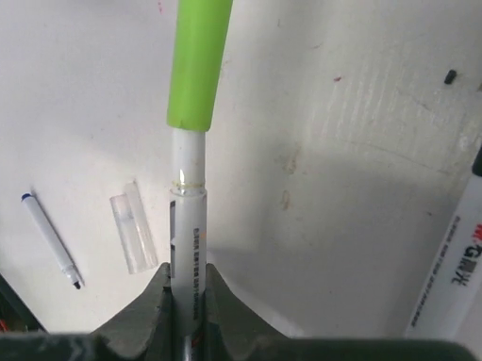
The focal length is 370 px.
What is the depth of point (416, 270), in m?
0.099
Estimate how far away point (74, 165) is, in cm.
22.1
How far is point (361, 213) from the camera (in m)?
0.106
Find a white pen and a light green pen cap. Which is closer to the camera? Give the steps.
White pen: at (66, 266), depth ~ 24.7 cm
Light green pen cap: at (203, 19), depth ~ 7.5 cm
Depths: 7.5 < 24.7
Answer: light green pen cap
